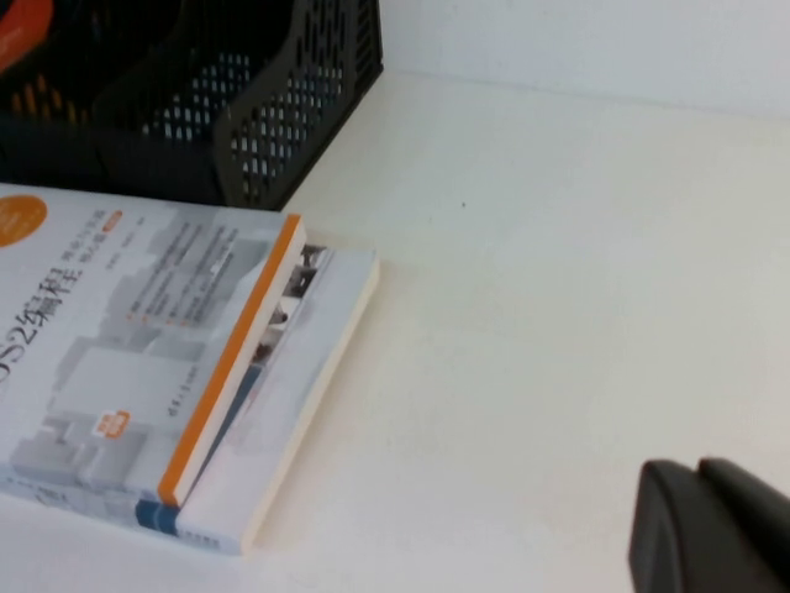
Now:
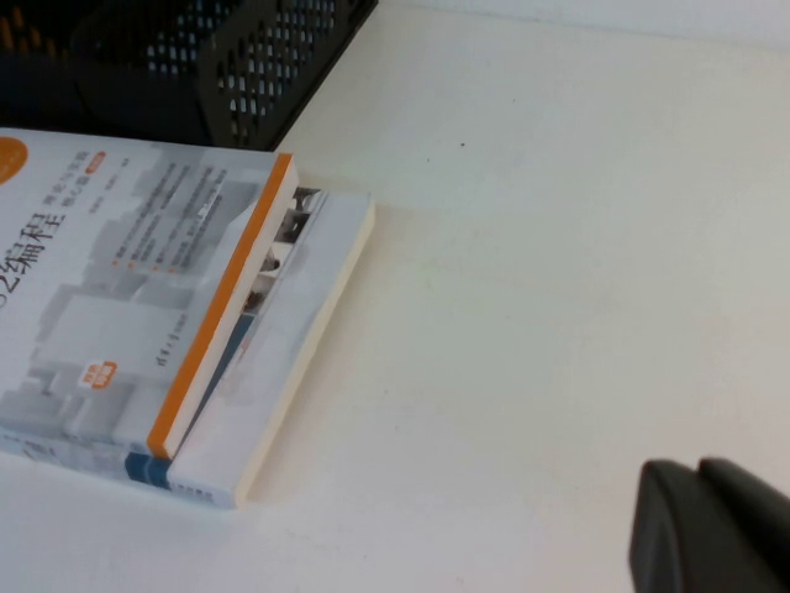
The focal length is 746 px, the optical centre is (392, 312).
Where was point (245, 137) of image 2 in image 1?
[255, 196]
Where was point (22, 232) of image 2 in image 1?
[41, 286]
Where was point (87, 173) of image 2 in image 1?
[103, 231]
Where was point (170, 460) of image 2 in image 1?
[179, 507]
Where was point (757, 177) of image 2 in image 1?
[745, 237]
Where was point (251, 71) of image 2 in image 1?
[263, 133]
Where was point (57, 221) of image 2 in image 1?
[74, 276]
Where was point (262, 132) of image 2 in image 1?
[272, 192]
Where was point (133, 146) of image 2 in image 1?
[149, 205]
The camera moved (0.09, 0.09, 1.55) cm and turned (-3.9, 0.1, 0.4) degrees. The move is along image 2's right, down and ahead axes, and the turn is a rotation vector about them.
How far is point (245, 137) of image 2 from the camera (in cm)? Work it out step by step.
Same point in image 1: (255, 196)
Lens distortion: small
Corrected for the turn = (255, 196) rotated by (3.9, -0.1, -0.4) degrees = (251, 144)
Parallax in y = 144 - 137 = 7 px, too small to triangulate
Depth by eye ≈ 46.7 cm
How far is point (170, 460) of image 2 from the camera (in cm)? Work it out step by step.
Same point in image 1: (179, 507)
Lens distortion: small
Corrected for the turn = (179, 507) rotated by (3.9, -0.1, -0.4) degrees = (182, 455)
Parallax in x = 182 - 170 = 12 px
Pixels from centre = 182 - 392 = -210 px
Depth = (focal length * move right - pixels from centre * move ahead) / parallax = (746 * 0.09 - (-210) * 1.55) / 12 = (67.14 - (-325.5)) / 12 = 392.64 / 12 = 32.7 cm
